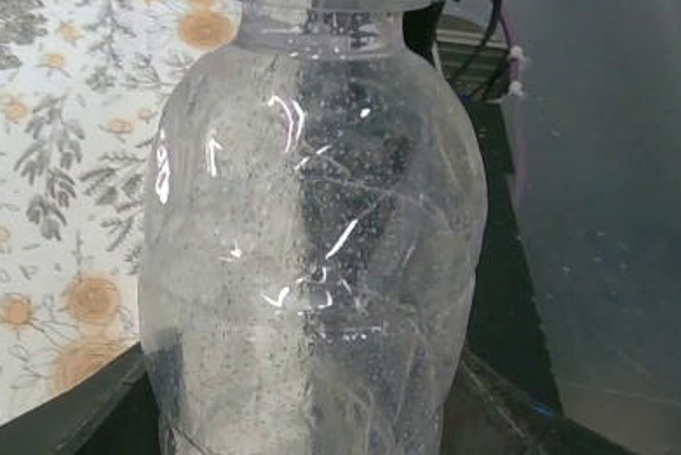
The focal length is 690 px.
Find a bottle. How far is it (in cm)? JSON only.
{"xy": [316, 210], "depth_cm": 9.2}
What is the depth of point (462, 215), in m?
0.102
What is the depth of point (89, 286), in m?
0.362
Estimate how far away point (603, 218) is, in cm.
46.0
